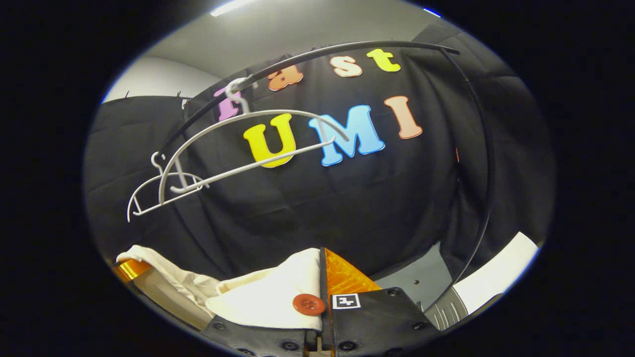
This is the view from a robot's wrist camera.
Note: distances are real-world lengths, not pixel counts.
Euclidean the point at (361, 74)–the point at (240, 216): 124 cm
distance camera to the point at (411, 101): 74 cm
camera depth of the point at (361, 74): 73 cm
